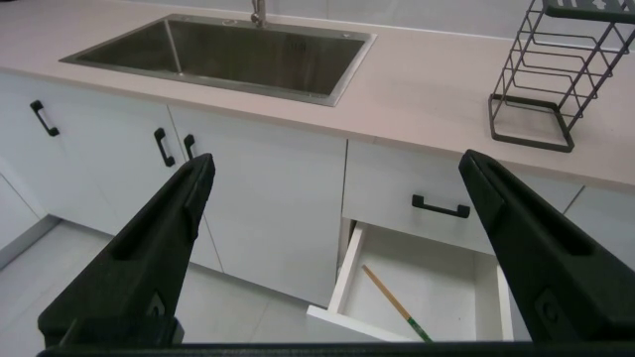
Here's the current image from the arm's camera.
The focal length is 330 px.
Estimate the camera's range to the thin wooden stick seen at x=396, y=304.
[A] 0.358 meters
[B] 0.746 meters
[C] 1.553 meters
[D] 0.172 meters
B
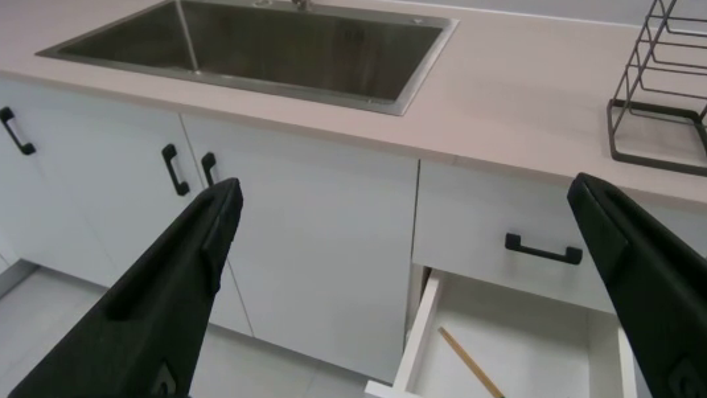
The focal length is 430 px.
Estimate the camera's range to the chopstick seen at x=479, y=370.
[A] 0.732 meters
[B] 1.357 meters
A
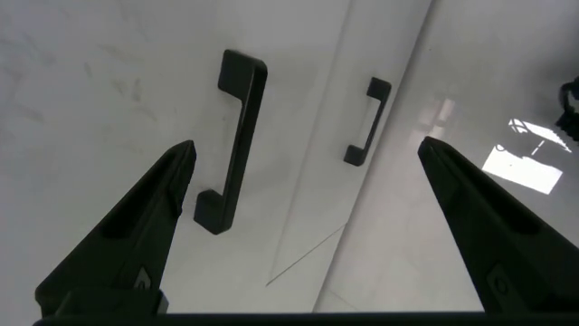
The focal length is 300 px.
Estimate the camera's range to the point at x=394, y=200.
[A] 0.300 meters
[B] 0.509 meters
B
